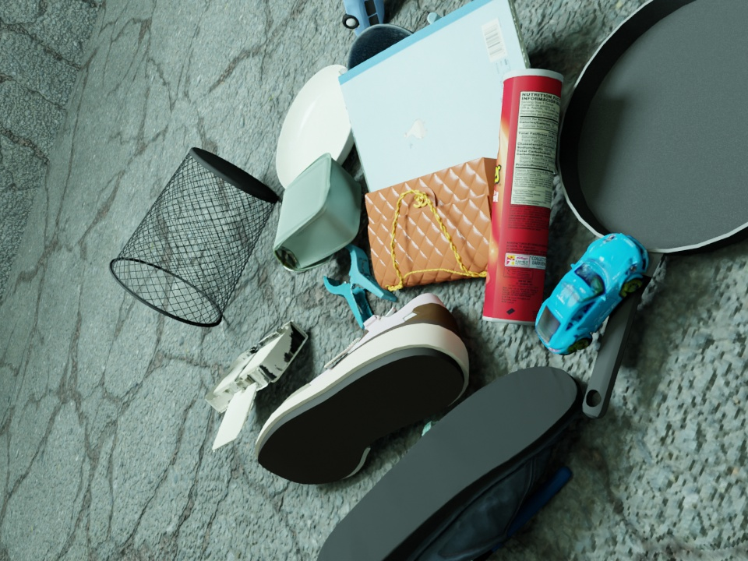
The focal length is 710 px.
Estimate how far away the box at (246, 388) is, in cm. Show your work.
Edge pixels: (300, 328), (212, 448)
Physical size ≈ 18.6 cm
Size in the image = √((300 - 212)² + (448 - 328)²) = 149 px
Distance = focal length · physical size / size in the image = 710 · 18.6 / 149 = 88.6 cm
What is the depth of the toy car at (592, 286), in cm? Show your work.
Edge pixels: (637, 241), (542, 345)
Physical size ≈ 10.7 cm
Size in the image = √((637 - 542)² + (345 - 241)²) = 141 px
Distance = focal length · physical size / size in the image = 710 · 10.7 / 141 = 53.9 cm
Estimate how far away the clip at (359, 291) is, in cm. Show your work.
Edge pixels: (347, 245), (394, 302)
Physical size ≈ 8.7 cm
Size in the image = √((394 - 347)² + (302 - 245)²) = 74 px
Distance = focal length · physical size / size in the image = 710 · 8.7 / 74 = 83.5 cm
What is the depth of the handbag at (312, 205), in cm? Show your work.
Edge pixels: (322, 154), (322, 262)
Physical size ≈ 13.4 cm
Size in the image = 262 - 154 = 108 px
Distance = focal length · physical size / size in the image = 710 · 13.4 / 108 = 88.1 cm
